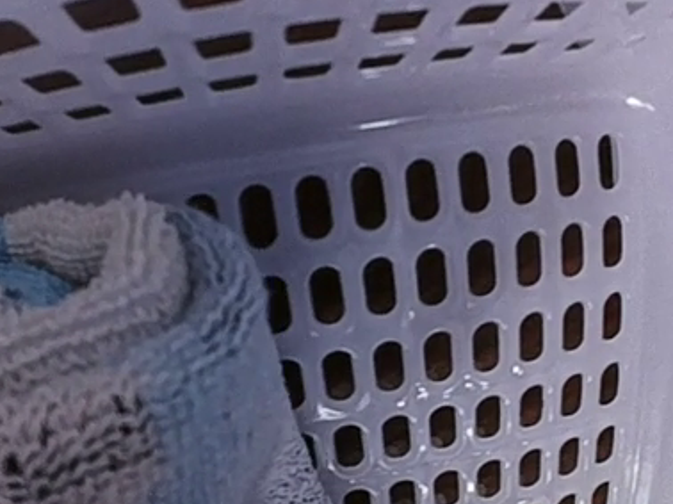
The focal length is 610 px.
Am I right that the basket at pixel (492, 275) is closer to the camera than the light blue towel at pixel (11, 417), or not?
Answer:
no
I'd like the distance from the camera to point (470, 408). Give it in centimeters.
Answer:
It's about 12 centimeters away.
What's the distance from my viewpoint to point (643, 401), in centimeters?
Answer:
Maybe 13 centimeters.
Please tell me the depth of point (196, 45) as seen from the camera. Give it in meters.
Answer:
It's roughly 0.07 meters from the lens.
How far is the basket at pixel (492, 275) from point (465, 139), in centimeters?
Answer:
About 3 centimeters apart.
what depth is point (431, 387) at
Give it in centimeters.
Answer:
12 centimeters from the camera.
